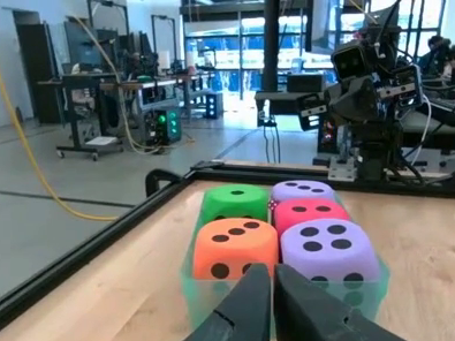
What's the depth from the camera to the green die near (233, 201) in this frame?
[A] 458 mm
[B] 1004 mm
[A] 458 mm
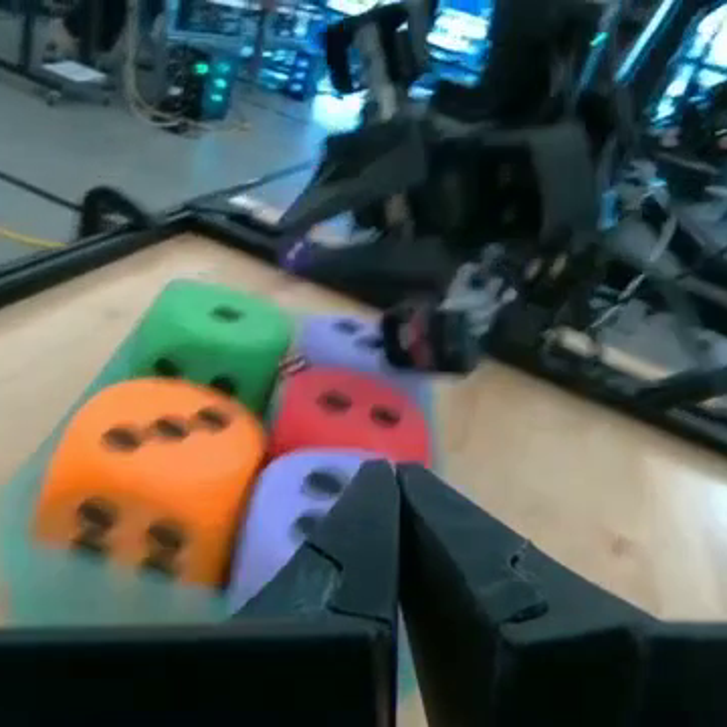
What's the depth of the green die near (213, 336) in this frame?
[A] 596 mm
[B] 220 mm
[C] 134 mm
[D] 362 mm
[D] 362 mm
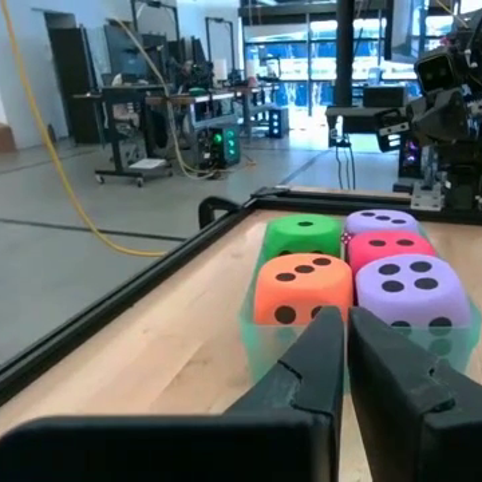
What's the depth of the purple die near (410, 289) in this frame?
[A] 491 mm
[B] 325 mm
[B] 325 mm
